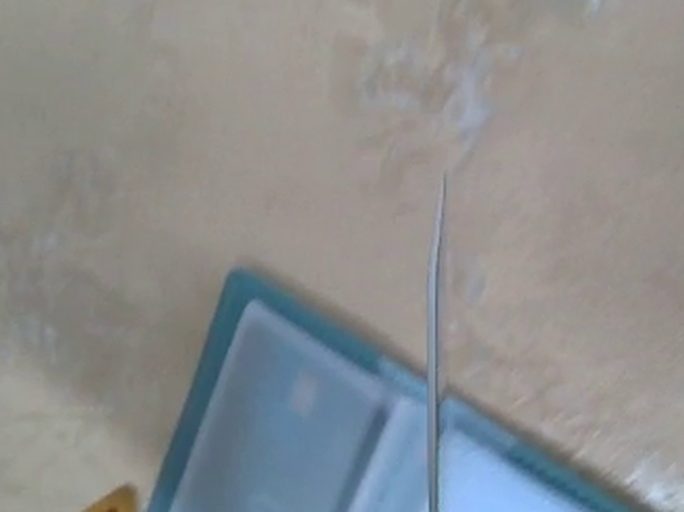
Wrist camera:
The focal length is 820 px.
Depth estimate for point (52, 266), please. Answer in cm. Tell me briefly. Roughly 30.7 centimetres.
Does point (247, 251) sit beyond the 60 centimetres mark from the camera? nope
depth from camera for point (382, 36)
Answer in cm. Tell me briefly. Approximately 22.5 centimetres.
